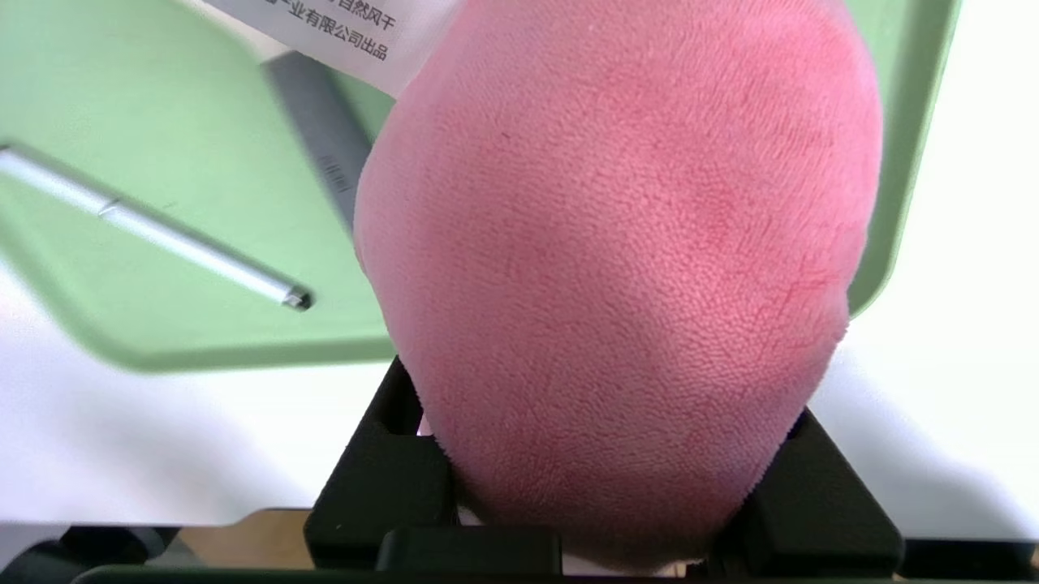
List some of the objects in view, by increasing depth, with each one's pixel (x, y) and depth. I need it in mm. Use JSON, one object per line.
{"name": "green tray", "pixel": [152, 100], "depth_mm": 203}
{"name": "silver pen", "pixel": [15, 164], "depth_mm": 218}

